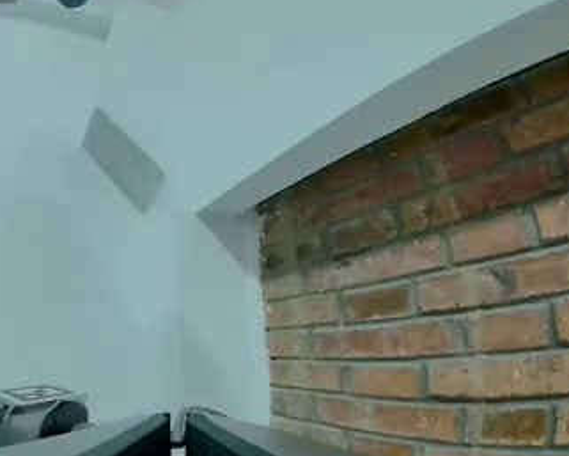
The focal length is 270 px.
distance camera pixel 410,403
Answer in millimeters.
It's about 355 millimeters away.

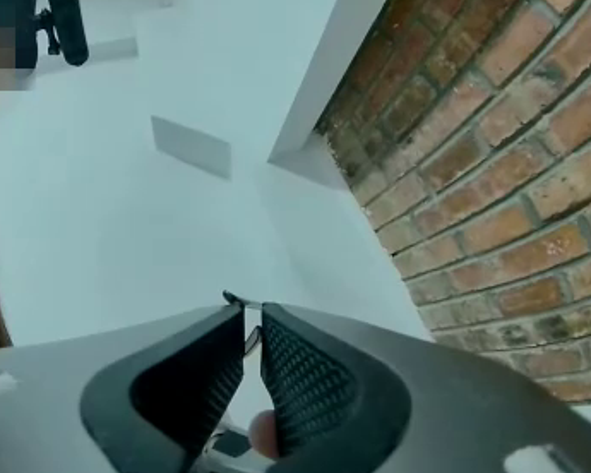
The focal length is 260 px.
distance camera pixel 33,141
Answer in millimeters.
It's about 512 millimeters away.

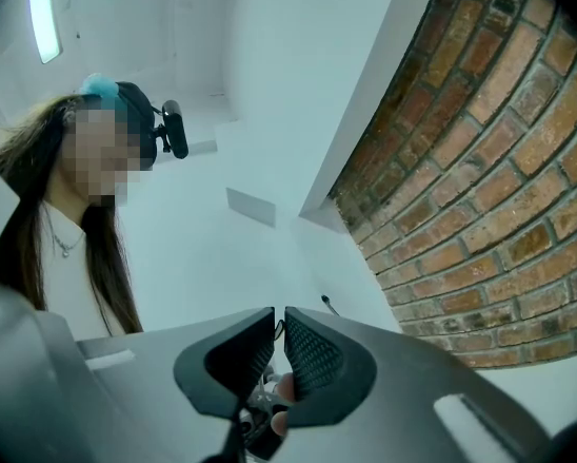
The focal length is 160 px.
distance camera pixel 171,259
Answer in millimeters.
It's about 556 millimeters away.

